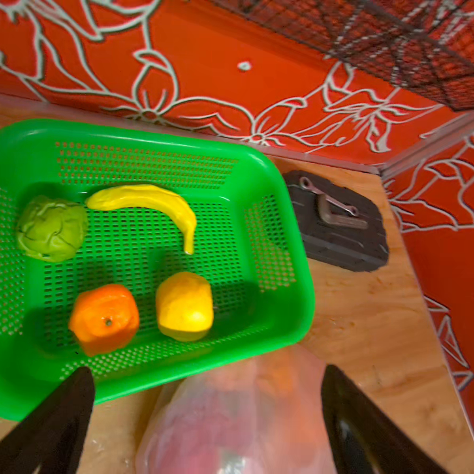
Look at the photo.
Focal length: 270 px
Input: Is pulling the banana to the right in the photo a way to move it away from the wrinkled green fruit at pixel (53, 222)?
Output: Yes.
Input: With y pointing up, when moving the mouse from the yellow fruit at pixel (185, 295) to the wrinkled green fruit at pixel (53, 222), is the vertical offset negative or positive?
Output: Positive.
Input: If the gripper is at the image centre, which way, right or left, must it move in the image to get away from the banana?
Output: Right.
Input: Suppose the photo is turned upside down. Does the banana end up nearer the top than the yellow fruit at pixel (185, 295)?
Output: No.
